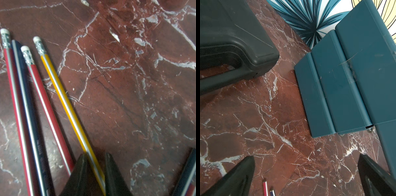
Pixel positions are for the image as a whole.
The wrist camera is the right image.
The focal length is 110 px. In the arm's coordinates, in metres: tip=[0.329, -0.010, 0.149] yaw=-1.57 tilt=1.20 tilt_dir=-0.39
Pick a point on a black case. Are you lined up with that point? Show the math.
Black case: pixel (201, 34)
Spot straight below the gripper: (247, 165)
Gap right in the image ≈ -0.117 m
Gap up in the image ≈ 0.128 m
Image right, in the arm's axes = (cos(yaw), sin(yaw)) = (cos(-1.57), sin(-1.57)) = (0.001, -1.000)
Image up, in the arm's axes = (-sin(yaw), cos(yaw)) = (1.000, 0.001)
Move = gap right × image right + gap up × image up = -0.117 × (0.001, -1.000) + 0.128 × (1.000, 0.001) = (0.128, 0.117) m
New position = tip + move = (0.329, -0.010) + (0.128, 0.117) = (0.457, 0.107) m
Distance to move = √(0.128² + 0.117²) = 0.173 m
Lined up (within 0.02 m)? 0.173 ≥ 0.02, so no
